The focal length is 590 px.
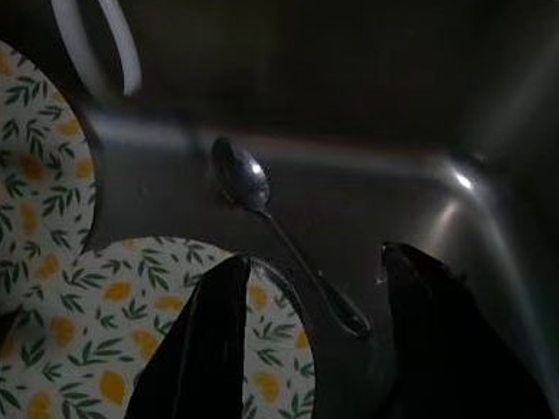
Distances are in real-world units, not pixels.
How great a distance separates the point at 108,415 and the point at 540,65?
14.52 inches

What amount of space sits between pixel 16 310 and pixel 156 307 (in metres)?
0.081

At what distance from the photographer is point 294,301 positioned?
0.390m

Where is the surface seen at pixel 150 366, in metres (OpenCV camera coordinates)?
(-0.018, 0.022, 0.082)

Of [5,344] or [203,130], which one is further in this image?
[203,130]

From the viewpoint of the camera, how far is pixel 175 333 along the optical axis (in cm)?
8.7

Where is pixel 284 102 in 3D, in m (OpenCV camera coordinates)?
(0.003, -0.083, 0.439)

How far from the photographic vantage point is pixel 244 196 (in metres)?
0.427

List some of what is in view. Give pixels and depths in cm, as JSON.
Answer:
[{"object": "loose spoon", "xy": [244, 176], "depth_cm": 43.4}]

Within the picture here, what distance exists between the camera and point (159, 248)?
1.256 feet

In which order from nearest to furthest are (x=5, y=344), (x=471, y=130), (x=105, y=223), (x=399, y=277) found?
(x=399, y=277) < (x=5, y=344) < (x=105, y=223) < (x=471, y=130)

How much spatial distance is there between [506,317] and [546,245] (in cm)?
6.2

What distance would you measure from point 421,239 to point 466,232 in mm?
39

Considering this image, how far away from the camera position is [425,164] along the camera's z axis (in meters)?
0.476

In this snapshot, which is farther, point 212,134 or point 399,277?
point 212,134

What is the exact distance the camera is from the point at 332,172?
0.457 meters

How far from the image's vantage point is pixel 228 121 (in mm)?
445

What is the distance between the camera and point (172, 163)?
42.6 cm
